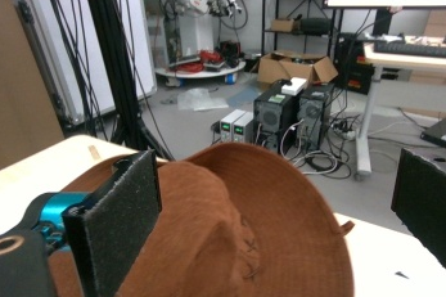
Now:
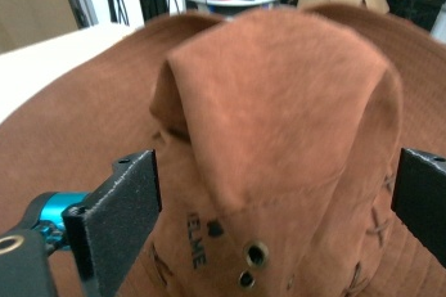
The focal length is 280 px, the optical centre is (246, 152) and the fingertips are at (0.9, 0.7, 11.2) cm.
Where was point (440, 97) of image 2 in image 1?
[296, 205]
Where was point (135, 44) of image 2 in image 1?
[106, 167]
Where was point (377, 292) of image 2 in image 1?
out of view
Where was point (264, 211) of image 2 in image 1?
out of view
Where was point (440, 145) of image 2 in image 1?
[293, 242]
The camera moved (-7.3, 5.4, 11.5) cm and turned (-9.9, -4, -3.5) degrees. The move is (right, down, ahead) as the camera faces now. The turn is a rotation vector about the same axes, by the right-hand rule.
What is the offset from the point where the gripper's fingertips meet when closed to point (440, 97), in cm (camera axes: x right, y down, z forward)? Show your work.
In image 1: (296, 205)
Lens distortion: small
Without the rotation = (296, 205) rotated by (9.9, 4, 3.5) degrees = (314, 160)
Shift in x = 314 - 440 = -126 px
Pixels from centre = 314 - 246 = 68 px
Depth = (focal length × move right - pixels from centre × move ahead) / shift = (280 × (-7.3) - 68 × 11.5) / (-126) = (-2044 - 782) / (-126) = -2826 / (-126) = 22.4 cm
Right of the camera ≈ 15.7 cm
Down from the camera ≈ -4.5 cm
Offset = (right, down, depth) - fingertips = (15.7, -4.5, 22.4) - (0.9, 0.7, 11.2) = (14.8, -5.2, 11.2) cm
Between the fingers? no
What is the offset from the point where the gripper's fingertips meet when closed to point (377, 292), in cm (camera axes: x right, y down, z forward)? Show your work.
In image 1: out of view, so can't triangulate
Depth by eye ≈ 14.4 cm
Right of the camera = (x - centre x) × depth / focal length = (377 - 246) × 14.4 / 280 = 6.7 cm
Down from the camera = (y - centre y) × depth / focal length = (292 - 152) × 14.4 / 280 = 7.2 cm
Offset = (right, down, depth) - fingertips = (6.7, 7.2, 14.4) - (0.9, 0.7, 11.2) = (5.8, 6.5, 3.2) cm
Between the fingers? no
